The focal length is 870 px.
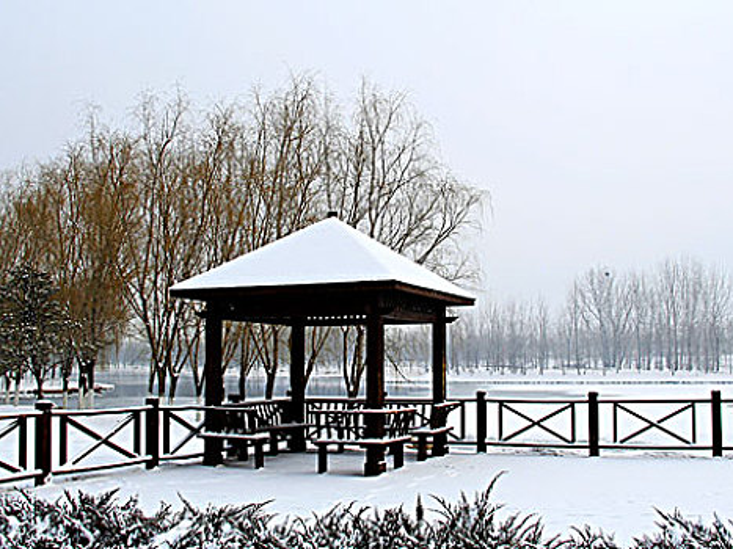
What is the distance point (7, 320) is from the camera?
2619cm

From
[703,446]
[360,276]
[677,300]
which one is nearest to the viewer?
[360,276]

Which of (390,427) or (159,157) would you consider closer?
(390,427)

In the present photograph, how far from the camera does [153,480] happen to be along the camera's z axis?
10641 mm

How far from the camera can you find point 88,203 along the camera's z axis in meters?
25.7

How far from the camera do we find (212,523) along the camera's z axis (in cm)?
491

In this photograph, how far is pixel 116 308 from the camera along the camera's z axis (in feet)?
84.8

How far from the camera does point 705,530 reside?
4636 millimetres

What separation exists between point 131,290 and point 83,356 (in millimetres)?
2501

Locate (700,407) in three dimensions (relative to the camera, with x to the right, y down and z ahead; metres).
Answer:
(10.65, 4.23, 27.64)

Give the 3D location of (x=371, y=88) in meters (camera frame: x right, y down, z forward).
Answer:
(0.13, -5.13, 23.98)

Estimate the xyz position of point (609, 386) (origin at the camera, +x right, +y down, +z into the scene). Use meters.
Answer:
(12.59, 5.81, 44.92)

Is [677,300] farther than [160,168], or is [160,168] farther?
[677,300]

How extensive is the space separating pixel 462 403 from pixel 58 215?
1704 centimetres

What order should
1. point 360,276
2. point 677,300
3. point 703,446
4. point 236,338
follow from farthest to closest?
1. point 677,300
2. point 236,338
3. point 703,446
4. point 360,276

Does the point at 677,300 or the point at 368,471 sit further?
the point at 677,300

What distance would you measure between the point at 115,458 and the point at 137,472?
301 cm

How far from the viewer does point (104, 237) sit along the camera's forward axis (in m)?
24.7

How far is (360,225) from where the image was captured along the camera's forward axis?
79.3ft

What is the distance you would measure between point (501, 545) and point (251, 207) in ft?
64.2

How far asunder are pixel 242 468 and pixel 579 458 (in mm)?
5026

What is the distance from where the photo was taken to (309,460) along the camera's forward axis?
41.8 feet

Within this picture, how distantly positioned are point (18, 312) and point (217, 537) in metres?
23.1
